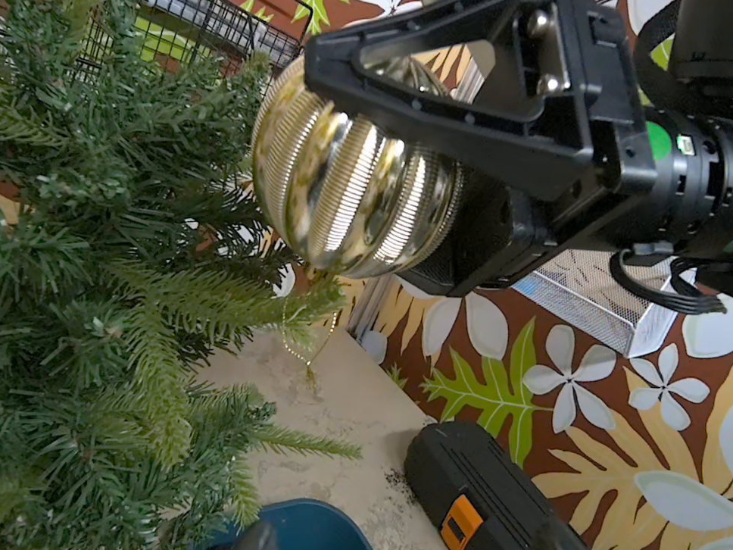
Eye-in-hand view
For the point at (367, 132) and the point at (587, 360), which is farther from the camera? The point at (587, 360)
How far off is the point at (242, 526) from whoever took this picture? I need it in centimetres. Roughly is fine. 29cm
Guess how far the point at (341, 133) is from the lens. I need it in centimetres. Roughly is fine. 15cm
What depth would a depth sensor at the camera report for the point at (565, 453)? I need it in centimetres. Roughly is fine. 74cm
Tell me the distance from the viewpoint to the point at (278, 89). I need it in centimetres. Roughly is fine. 16cm
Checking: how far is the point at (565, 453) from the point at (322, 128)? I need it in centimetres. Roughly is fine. 73cm
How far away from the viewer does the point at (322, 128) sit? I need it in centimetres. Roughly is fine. 15cm
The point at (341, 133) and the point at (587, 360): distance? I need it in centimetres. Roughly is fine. 68cm
